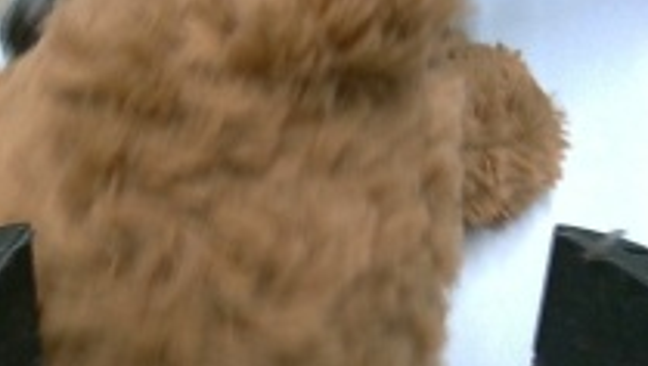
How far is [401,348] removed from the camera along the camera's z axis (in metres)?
0.112

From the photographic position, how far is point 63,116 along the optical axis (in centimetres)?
10.9

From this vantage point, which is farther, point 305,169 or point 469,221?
point 469,221

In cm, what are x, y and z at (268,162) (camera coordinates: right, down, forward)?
(-1.0, -0.3, 11.3)

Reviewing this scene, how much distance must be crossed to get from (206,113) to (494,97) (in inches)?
5.72

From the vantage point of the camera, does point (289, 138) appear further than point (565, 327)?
Yes

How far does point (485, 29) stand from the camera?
313mm

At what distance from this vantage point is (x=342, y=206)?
11.3cm

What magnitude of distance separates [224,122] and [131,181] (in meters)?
0.019

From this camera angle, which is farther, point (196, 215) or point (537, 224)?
point (537, 224)

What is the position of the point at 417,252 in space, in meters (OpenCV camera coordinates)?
(0.015, 0.012, 0.118)

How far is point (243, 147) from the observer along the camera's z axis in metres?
0.111

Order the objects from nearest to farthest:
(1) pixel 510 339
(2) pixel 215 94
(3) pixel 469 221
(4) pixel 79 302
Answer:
(4) pixel 79 302, (2) pixel 215 94, (1) pixel 510 339, (3) pixel 469 221

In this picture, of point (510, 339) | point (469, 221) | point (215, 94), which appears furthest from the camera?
point (469, 221)

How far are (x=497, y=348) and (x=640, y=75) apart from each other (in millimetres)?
131

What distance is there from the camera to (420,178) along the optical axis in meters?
0.124

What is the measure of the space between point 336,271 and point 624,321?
0.040 m

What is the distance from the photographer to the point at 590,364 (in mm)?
89

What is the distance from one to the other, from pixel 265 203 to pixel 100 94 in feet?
0.110

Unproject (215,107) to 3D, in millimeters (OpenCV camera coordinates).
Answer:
(-18, -13, 112)

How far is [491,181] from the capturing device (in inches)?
9.30

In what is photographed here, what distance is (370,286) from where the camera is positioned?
0.354ft
